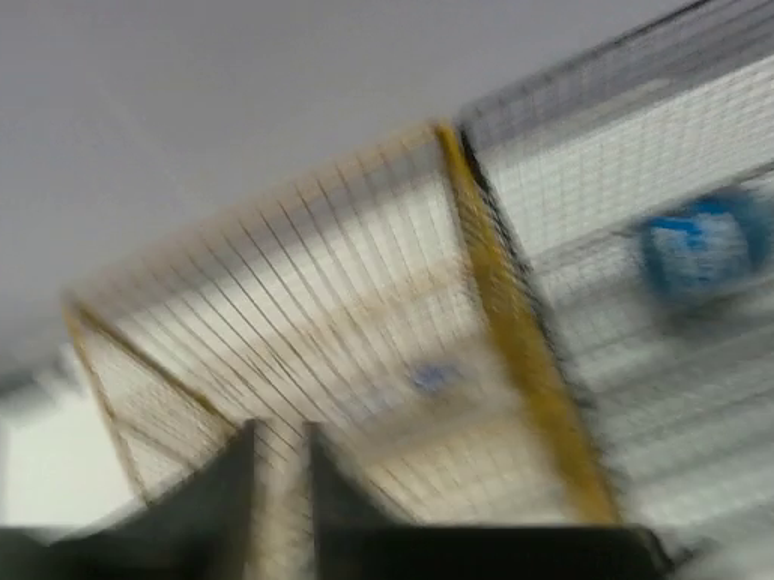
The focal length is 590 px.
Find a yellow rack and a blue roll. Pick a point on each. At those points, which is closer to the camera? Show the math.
Yellow rack: at (331, 331), depth ≈ 55.9 cm
Blue roll: at (698, 254), depth ≈ 38.7 cm
Depths: 38.7 < 55.9
Closer to the camera: blue roll
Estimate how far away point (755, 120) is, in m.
0.483
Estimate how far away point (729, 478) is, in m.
0.404
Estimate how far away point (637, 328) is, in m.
0.462
